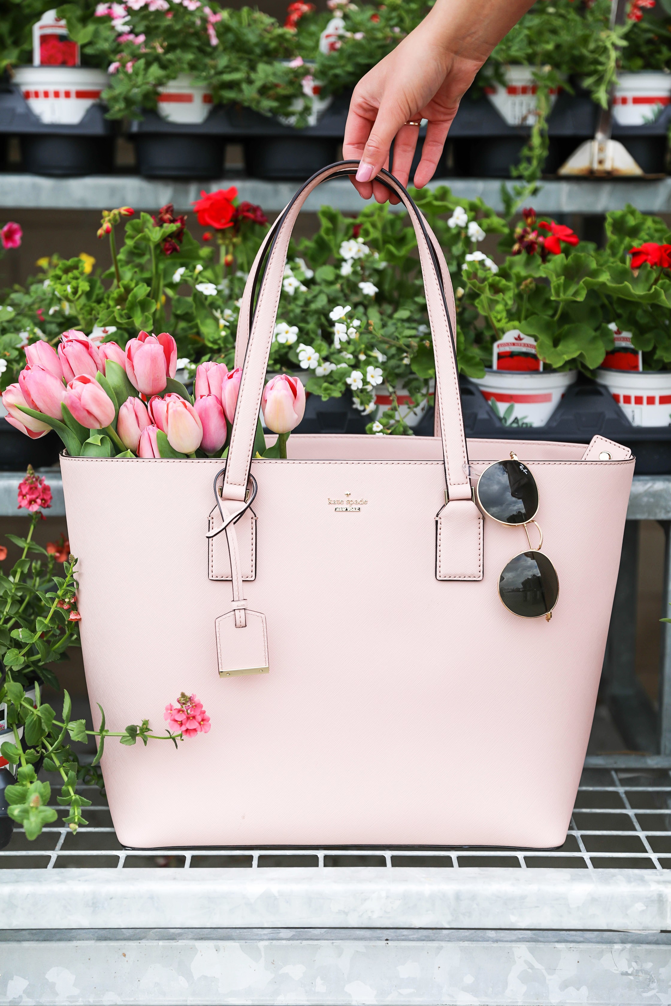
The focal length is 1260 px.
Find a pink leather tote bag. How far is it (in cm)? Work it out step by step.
Pixel: (343, 620)
Edge pixels: (81, 615), (605, 630)
Span in the image = √((605 − 81)² + (630 − 615)²) = 524 px
Real span ≈ 39.3 cm
Depth = focal length × real span / span in the image = 1260 × 39.3 / 524 = 94.5 cm
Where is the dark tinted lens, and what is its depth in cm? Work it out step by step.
Pixel: (529, 584)
Edge pixels: (528, 618), (531, 551)
Span in the image = √((531 − 528)² + (618 − 551)²) = 67 px
Real span ≈ 4.9 cm
Depth = focal length × real span / span in the image = 1260 × 4.9 / 67 = 92.1 cm
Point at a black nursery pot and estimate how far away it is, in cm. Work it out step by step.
Pixel: (288, 156)
Edge pixels: (244, 159), (337, 152)
Span in the image = √((337 − 244)² + (159 − 152)²) = 93 px
Real span ≈ 10.2 cm
Depth = focal length × real span / span in the image = 1260 × 10.2 / 93 = 138.2 cm
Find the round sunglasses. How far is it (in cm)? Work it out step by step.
Pixel: (512, 511)
Edge pixels: (500, 461), (536, 618)
Span in the image = √((536 − 500)² + (618 − 461)²) = 161 px
Real span ≈ 11.7 cm
Depth = focal length × real span / span in the image = 1260 × 11.7 / 161 = 91.6 cm
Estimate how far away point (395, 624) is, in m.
0.942
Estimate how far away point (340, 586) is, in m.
0.935
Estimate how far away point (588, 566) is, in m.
0.953
